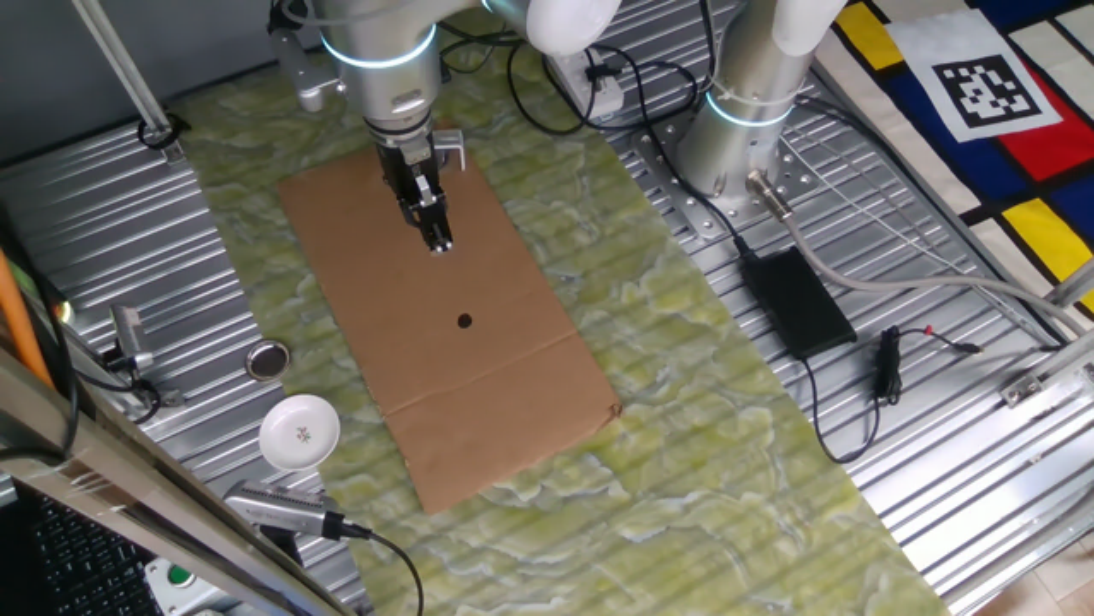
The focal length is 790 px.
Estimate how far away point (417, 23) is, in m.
0.675
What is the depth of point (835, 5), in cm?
92.8
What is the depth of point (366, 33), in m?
0.656
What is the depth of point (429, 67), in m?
0.728
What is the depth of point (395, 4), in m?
0.640
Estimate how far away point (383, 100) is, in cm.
73.0
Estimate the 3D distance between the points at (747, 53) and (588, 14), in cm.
42.2
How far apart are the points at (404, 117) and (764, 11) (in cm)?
46.2
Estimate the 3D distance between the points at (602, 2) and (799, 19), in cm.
37.2
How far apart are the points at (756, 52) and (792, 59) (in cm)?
4.6
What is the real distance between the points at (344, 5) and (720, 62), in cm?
58.1
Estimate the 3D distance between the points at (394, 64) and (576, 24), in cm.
16.9
